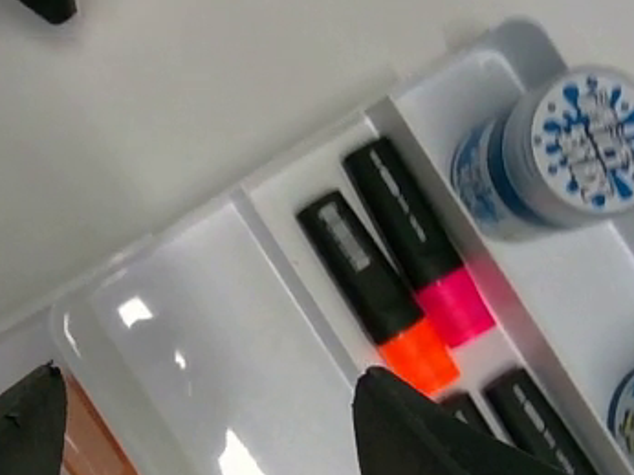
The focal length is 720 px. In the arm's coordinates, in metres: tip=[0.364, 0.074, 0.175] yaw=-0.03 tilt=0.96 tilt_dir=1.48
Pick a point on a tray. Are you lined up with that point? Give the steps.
Tray: pixel (213, 343)
Spot straight below the gripper: (178, 369)
Offset right in the picture ~ 0.017 m
Offset up in the picture ~ 0.012 m
Picture right, in the arm's axes = (cos(yaw), sin(yaw)) = (cos(-0.03), sin(-0.03)) = (1.000, -0.030)
Picture up, in the arm's axes = (-sin(yaw), cos(yaw)) = (0.030, 1.000)
Move = offset right * picture right + offset up * picture up = 0.017 * (1.000, -0.030) + 0.012 * (0.030, 1.000) = (0.017, 0.011) m
New position = tip + move = (0.364, 0.074) + (0.017, 0.011) = (0.381, 0.085) m
Distance to move = sqrt(0.017**2 + 0.011**2) = 0.02025 m
Lined up (within 0.02 m)? 0.02025 >= 0.02, so no
